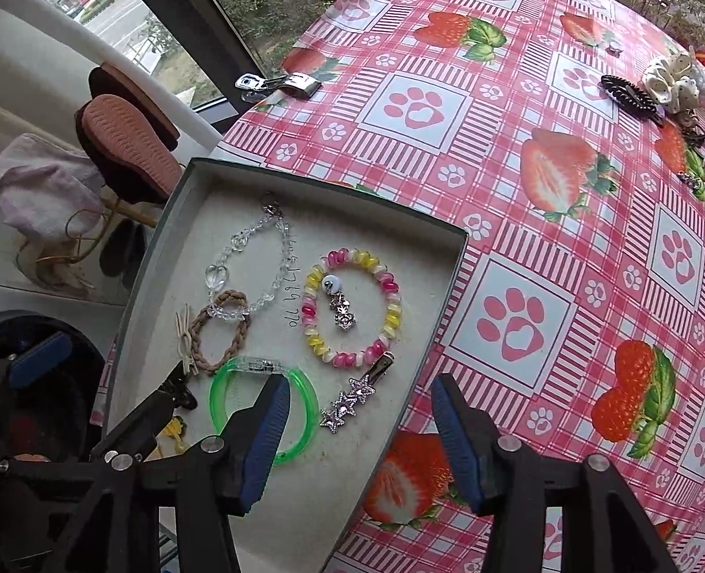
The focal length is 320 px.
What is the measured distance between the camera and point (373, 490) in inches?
7.42

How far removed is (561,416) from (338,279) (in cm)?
17.9

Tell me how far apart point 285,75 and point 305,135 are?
0.09 meters

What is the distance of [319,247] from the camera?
217 mm

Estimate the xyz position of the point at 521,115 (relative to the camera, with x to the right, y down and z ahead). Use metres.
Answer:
(0.135, -0.141, 0.209)

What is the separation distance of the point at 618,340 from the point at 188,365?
12.52 inches

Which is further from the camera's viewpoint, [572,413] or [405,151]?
[405,151]

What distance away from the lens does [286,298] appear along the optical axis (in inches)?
8.47

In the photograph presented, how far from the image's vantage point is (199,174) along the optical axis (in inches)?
9.05

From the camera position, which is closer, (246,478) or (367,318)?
(246,478)

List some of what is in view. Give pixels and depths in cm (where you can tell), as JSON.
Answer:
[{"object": "pink strawberry-and-paw-print tablecloth", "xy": [551, 278], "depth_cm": 18.7}, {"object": "cream scrunchie", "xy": [669, 78]}]

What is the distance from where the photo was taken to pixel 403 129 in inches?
8.90

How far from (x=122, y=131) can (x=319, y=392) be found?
0.44 m

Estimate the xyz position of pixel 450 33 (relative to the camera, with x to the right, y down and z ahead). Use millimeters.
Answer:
(95, -252, 236)

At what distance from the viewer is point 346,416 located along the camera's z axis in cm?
19.6

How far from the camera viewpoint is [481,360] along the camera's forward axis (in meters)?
0.19

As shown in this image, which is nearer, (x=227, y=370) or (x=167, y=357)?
(x=227, y=370)

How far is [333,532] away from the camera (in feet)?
0.60
